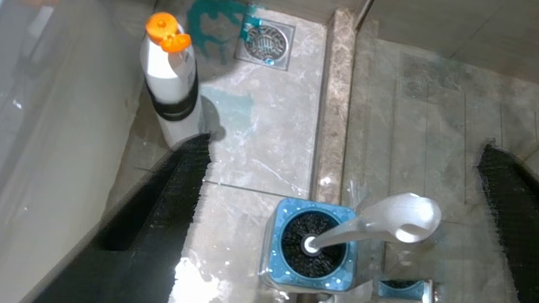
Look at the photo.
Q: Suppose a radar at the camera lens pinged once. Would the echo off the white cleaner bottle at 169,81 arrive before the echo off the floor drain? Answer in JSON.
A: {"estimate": "yes"}
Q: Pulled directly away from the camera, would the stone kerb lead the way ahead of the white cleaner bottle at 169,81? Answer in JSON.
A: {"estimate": "yes"}
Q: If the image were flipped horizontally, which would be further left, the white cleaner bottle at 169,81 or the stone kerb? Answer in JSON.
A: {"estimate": "the stone kerb"}
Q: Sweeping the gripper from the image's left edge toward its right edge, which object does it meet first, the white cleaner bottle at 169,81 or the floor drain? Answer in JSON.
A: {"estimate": "the white cleaner bottle"}
